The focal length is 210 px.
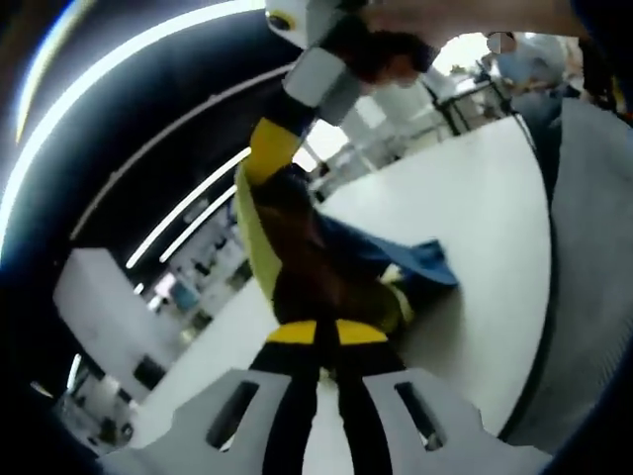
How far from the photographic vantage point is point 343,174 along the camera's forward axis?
8.818 ft

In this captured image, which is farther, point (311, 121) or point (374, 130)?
point (374, 130)

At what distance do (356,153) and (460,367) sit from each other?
2.813 m

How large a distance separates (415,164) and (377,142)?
9.830ft

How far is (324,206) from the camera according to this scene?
1294 millimetres

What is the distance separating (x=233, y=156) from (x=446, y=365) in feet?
19.264

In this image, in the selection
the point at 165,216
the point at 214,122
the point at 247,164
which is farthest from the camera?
the point at 165,216

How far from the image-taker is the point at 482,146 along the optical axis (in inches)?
17.61

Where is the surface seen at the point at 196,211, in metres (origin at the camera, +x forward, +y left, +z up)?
(5.748, 4.027, 0.649)

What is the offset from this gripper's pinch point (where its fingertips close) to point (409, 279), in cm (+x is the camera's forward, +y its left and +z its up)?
(14.1, -11.9, -1.4)

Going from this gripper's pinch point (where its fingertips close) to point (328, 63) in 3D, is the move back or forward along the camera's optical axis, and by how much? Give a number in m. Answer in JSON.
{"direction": "back", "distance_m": 0.039}

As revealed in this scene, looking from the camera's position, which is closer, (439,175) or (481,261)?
(481,261)

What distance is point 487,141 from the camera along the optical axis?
0.446 m

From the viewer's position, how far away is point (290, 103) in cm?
10.2

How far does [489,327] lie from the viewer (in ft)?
0.525

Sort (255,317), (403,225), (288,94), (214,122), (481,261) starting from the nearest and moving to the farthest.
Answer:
(288,94), (481,261), (403,225), (255,317), (214,122)

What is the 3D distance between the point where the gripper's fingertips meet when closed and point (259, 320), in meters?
0.565

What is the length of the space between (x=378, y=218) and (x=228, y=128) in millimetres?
4253

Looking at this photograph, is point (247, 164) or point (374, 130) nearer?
point (247, 164)

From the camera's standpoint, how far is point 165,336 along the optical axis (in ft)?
6.025

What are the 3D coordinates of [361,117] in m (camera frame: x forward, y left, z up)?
(3.974, -0.791, 2.436)

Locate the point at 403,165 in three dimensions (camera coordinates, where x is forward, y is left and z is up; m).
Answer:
(0.845, -0.343, 0.288)

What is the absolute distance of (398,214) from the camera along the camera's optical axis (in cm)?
53.9

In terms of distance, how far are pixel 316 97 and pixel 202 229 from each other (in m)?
7.785

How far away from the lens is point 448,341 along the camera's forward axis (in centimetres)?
18.7

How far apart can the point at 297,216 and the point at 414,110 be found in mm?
5455

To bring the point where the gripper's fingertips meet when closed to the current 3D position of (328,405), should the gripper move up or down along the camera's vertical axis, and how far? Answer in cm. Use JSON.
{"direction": "down", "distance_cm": 18.5}
